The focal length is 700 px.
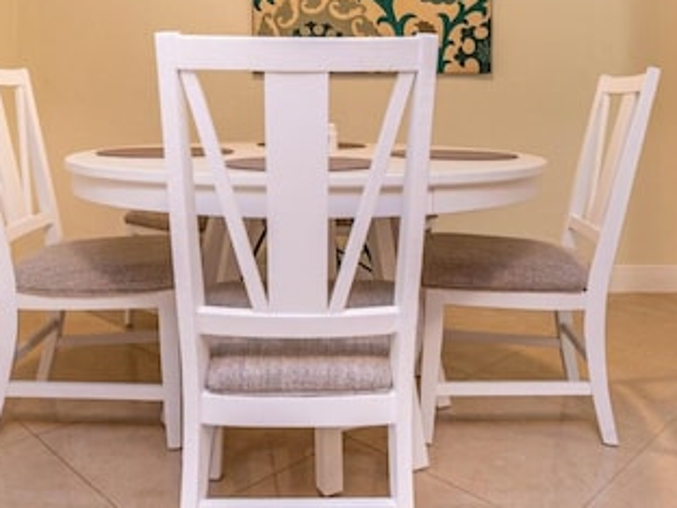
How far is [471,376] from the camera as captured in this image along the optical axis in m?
2.31

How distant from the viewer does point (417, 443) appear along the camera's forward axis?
167 centimetres

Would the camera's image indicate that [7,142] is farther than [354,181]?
Yes

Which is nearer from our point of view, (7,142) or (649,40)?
(7,142)

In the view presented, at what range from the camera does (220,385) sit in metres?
1.15

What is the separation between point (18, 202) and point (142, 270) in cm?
43

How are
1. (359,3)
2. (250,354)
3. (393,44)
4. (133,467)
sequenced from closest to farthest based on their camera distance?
(393,44) → (250,354) → (133,467) → (359,3)

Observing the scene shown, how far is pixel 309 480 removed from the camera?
167 centimetres

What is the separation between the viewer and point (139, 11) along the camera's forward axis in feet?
10.3

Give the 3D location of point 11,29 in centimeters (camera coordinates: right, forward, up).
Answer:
(-149, 305, 103)

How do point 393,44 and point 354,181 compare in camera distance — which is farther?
point 354,181

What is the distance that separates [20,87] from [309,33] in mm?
1509

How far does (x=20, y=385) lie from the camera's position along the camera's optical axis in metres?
1.74

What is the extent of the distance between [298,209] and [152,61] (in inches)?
93.4

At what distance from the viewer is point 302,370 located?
115 cm

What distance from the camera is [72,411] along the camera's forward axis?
6.56 ft

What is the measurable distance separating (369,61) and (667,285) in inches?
113

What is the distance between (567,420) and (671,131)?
1.93 metres

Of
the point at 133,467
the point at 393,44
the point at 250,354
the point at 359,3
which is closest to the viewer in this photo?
the point at 393,44

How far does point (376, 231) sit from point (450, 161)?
0.36 meters

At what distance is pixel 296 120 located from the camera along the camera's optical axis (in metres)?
1.02

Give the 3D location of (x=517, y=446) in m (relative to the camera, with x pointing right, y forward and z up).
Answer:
(0.45, 1.83, -0.47)

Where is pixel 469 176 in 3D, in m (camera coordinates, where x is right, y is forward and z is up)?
(0.27, 1.43, 0.16)
